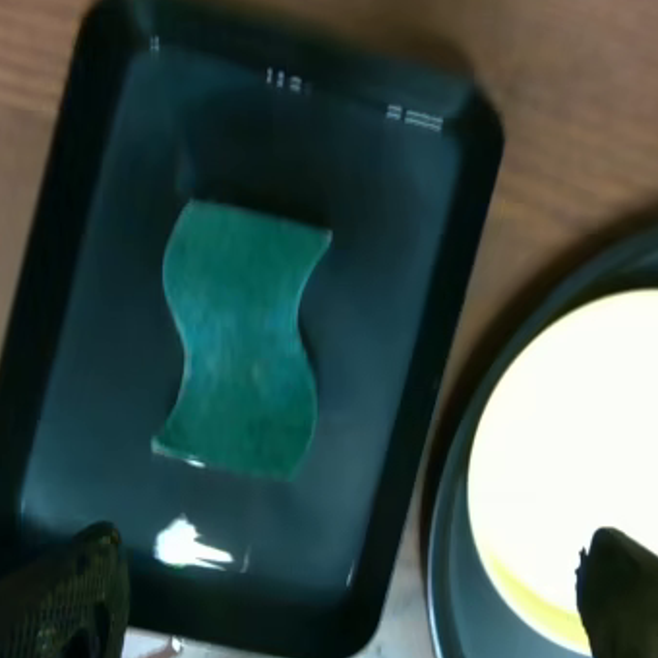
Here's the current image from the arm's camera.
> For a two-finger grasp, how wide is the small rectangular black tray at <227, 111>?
196 millimetres
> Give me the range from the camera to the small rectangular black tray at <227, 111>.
304 millimetres
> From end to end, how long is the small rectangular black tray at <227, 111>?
281 millimetres
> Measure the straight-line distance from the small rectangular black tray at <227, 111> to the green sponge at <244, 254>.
79 millimetres
